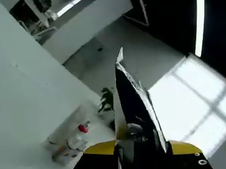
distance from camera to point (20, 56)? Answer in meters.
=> Around 0.605 m
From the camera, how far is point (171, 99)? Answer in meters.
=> Around 2.501 m
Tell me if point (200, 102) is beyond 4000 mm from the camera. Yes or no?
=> No
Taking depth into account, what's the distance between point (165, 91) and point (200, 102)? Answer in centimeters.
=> Around 72.2 cm
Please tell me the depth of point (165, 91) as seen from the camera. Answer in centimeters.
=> Around 262.2 cm
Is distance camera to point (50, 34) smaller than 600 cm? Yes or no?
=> Yes
